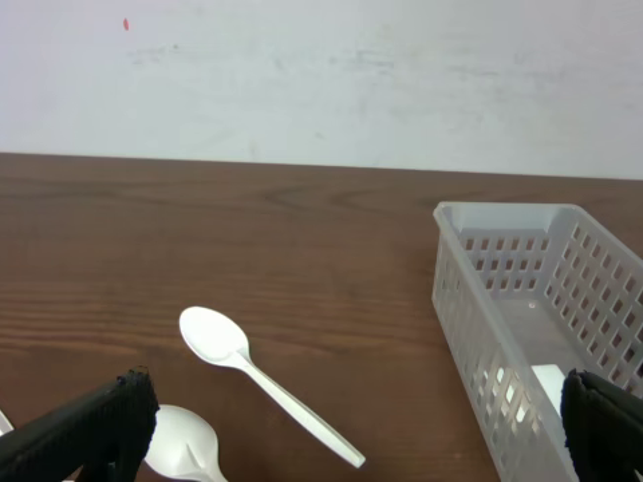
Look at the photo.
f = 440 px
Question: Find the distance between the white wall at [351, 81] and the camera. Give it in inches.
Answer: ~21.3 in

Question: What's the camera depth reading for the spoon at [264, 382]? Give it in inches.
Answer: ~11.5 in

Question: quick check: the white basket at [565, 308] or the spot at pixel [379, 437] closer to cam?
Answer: the spot at pixel [379, 437]

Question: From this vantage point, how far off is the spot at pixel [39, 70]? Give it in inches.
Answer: ~21.3 in

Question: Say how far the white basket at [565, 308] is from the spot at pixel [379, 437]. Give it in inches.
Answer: ~7.8 in

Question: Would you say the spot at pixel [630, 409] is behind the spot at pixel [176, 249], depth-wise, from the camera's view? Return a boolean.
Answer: false

